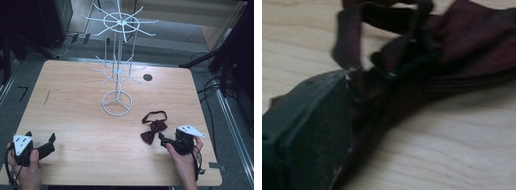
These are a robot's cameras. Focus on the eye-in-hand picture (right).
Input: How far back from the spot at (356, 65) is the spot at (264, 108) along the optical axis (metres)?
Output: 0.044 meters.
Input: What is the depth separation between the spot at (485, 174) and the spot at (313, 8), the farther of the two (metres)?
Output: 0.076 meters.
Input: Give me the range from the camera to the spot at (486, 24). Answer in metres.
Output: 0.146 meters.
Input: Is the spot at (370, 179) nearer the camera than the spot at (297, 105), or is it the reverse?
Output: The spot at (297, 105).
